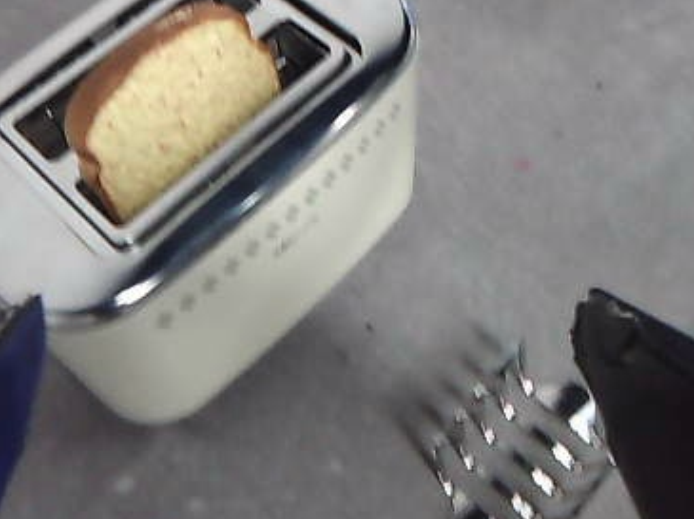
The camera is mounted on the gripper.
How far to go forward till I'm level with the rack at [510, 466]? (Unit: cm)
That'd be 28.4 cm.
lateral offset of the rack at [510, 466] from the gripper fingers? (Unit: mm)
That's 111 mm right.
